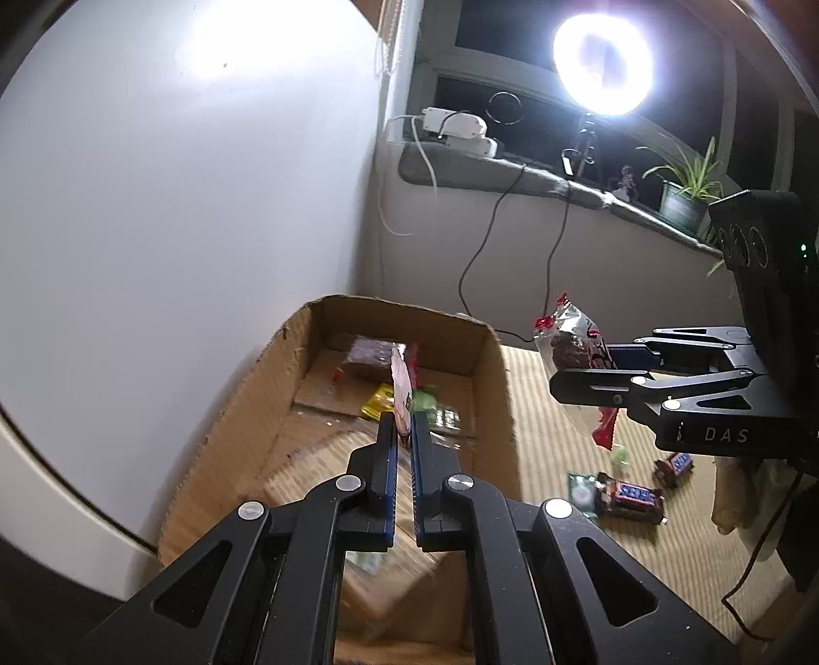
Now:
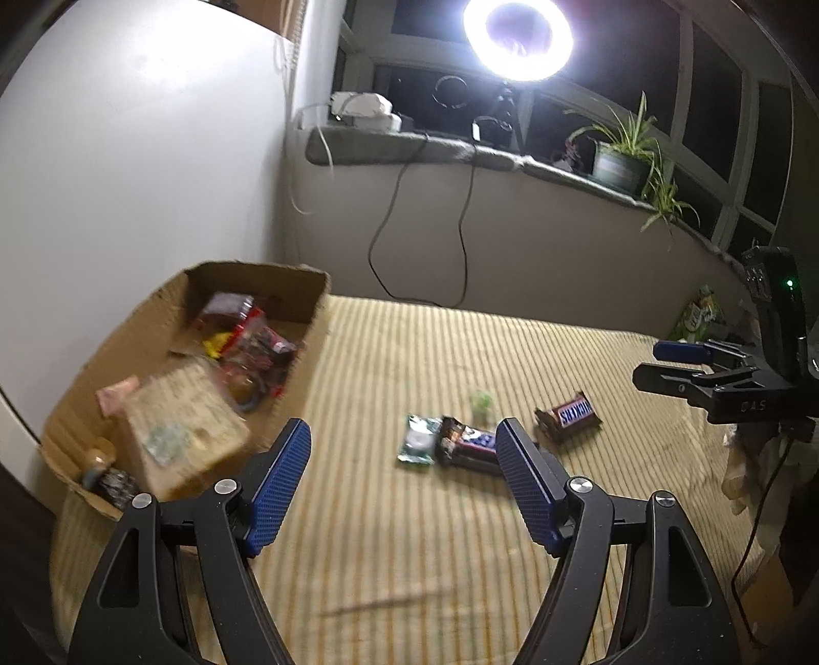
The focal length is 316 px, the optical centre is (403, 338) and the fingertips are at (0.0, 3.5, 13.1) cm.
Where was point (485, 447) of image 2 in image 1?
[635, 498]
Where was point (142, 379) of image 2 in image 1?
[285, 450]
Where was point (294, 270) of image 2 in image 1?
[448, 317]
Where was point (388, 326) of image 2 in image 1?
[526, 377]
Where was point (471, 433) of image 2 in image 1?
[622, 486]
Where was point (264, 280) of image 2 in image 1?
[408, 324]
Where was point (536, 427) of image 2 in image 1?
[654, 475]
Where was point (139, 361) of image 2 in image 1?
[265, 420]
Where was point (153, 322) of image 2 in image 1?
[278, 369]
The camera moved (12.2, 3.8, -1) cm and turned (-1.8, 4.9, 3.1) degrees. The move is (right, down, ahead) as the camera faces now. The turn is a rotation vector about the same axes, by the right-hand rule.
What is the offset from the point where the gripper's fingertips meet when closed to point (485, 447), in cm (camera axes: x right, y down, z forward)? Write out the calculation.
In image 1: (635, 498)
Lens distortion: too large to triangulate
Depth ≈ 21.2 cm
Right of the camera ≈ 5.9 cm
Down from the camera ≈ 7.8 cm
From the fingertips = (right, down, depth) − fingertips = (5.9, 7.8, 21.2) − (0.0, 3.5, 13.1) = (5.9, 4.3, 8.1) cm
Between the fingers? no
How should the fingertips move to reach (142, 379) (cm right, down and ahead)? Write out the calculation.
In image 1: (285, 450)
Lens distortion: too large to triangulate
Depth ≈ 21.1 cm
Right of the camera ≈ -23.6 cm
Down from the camera ≈ 3.7 cm
From the fingertips = (right, down, depth) − fingertips = (-23.6, 3.7, 21.1) − (0.0, 3.5, 13.1) = (-23.6, 0.2, 8.0) cm
Between the fingers? no
